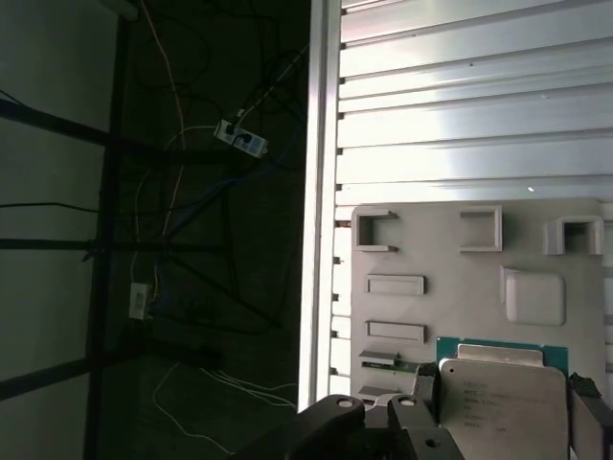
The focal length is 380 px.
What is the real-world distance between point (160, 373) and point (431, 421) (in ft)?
4.57

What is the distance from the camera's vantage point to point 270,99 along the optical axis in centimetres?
118.4

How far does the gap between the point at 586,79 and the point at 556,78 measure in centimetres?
2.1

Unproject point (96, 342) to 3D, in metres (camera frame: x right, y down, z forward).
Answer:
(-0.752, 0.379, 1.358)

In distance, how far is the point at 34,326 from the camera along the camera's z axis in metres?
1.17

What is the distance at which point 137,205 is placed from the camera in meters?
1.40

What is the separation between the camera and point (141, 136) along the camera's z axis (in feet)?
4.57

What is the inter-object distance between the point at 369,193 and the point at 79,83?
1.26m

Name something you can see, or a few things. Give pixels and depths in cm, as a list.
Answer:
- fixture plate (460, 288): 33.9 cm
- cpu (508, 397): 14.0 cm

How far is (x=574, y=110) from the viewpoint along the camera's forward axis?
0.32 m

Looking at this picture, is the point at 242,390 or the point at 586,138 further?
the point at 242,390

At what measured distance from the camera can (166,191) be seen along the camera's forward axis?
1351 millimetres

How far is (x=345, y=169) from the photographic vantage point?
1.294 ft

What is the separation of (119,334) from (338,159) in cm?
131.8

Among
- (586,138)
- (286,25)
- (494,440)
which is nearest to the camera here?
(494,440)

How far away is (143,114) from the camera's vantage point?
139.4 cm

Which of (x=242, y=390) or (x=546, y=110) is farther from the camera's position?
(x=242, y=390)

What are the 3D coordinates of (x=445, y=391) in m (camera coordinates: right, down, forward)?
(0.056, 0.061, 0.149)
